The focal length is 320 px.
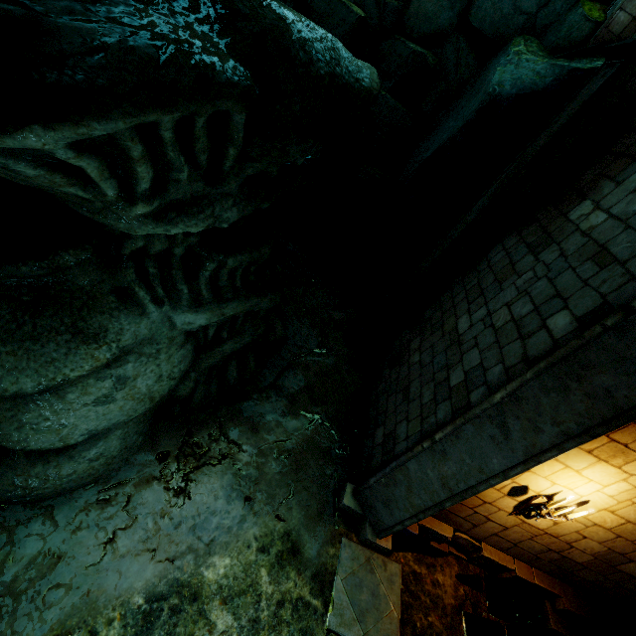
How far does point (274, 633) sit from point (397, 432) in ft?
10.6

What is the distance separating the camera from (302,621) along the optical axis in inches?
165

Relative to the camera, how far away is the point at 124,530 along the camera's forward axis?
13.2ft

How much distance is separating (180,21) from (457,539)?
7.55 metres

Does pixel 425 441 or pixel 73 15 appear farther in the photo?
pixel 425 441

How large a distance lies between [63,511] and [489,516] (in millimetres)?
6069

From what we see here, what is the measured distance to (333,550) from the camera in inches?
193

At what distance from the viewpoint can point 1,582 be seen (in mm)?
3410

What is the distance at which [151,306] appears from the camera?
3.86 meters

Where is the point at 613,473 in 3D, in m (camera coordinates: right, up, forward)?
(3.75, -1.97, 4.04)

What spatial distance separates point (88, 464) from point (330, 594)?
375 centimetres

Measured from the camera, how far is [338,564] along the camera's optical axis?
479 cm

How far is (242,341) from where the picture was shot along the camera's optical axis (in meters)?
5.51

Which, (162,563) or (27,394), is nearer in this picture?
(27,394)

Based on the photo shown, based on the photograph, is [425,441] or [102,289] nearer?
[102,289]

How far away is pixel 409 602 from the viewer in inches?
193

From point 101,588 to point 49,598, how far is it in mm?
485

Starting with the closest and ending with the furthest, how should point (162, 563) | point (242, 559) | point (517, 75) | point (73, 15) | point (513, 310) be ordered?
1. point (73, 15)
2. point (162, 563)
3. point (242, 559)
4. point (513, 310)
5. point (517, 75)

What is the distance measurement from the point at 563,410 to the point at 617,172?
3848mm

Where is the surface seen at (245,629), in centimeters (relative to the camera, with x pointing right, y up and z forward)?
(-88, -382, 390)

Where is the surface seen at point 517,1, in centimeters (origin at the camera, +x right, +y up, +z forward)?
(453, 719, 722)

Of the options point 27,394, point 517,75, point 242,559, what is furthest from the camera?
point 517,75

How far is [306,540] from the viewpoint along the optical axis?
484cm
